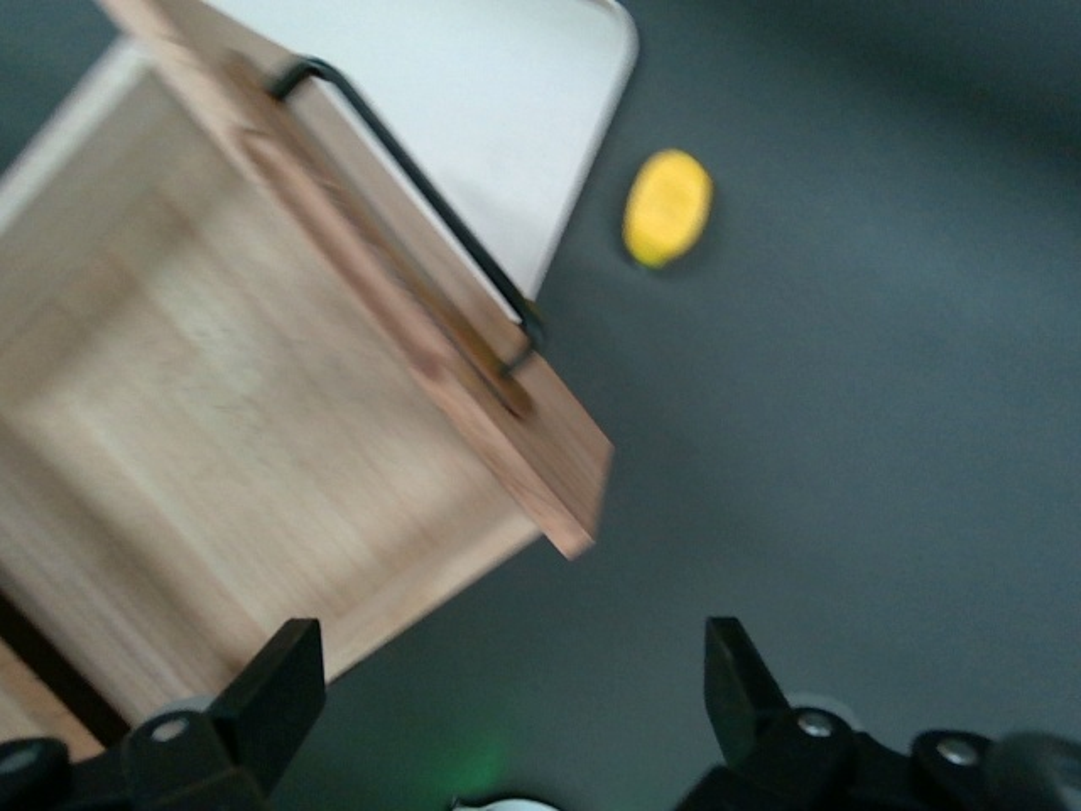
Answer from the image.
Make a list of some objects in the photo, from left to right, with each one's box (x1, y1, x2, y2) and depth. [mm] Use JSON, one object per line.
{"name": "wooden drawer", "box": [0, 0, 610, 720], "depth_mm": 344}
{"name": "white tray", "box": [211, 0, 637, 296], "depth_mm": 514}
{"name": "yellow lemon", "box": [623, 149, 713, 269], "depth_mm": 477}

